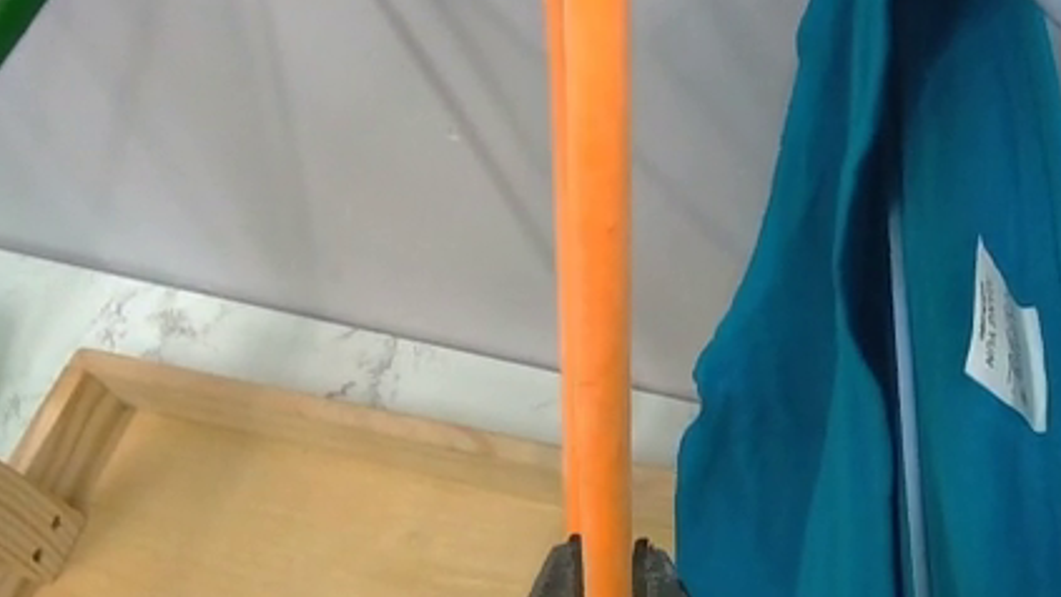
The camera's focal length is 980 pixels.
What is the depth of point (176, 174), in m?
0.583
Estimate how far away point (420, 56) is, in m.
0.436
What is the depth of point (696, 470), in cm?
46.9
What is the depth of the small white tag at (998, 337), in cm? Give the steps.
Physical size ≈ 1.3 cm
Endpoints: (971, 337), (1042, 337)
Size in the image = 1042 - 971 = 71 px
Distance from the camera = focal length · physical size / size in the image = 980 · 1.3 / 71 = 17.9 cm
